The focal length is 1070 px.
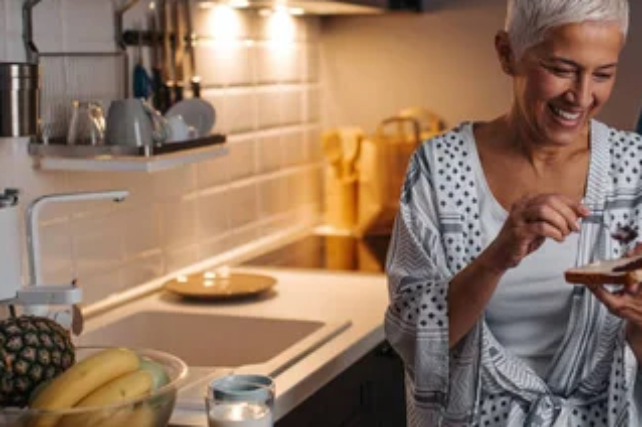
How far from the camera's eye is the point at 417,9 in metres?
3.62

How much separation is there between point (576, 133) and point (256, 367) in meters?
0.80

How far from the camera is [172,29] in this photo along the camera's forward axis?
2738mm

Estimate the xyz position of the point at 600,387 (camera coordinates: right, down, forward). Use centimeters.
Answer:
(45, 28, 168)

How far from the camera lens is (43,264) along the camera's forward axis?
2341mm

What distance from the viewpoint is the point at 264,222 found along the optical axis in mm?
3398

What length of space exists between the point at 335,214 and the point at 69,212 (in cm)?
141

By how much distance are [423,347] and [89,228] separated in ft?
3.60

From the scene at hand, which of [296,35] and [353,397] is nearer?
[353,397]

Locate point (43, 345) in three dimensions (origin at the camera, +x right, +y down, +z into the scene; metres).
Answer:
(-0.36, 0.17, 1.45)

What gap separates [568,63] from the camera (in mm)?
1634

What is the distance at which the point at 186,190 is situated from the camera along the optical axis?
2917 mm

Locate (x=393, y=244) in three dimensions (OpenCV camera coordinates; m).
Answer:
(0.12, 0.05, 1.77)

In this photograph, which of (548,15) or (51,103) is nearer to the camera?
(548,15)

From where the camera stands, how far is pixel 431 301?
1644 mm

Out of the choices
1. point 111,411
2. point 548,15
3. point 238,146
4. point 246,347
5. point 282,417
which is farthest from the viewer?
point 238,146

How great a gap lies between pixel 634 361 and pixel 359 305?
108 cm

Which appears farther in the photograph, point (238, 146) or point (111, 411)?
point (238, 146)

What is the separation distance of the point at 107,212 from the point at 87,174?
0.12m

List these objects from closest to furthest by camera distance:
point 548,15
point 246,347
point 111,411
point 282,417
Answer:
point 111,411
point 548,15
point 282,417
point 246,347

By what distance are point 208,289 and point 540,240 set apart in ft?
4.21

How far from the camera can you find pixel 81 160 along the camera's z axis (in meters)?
2.30

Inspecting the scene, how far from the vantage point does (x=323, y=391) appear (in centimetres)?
220
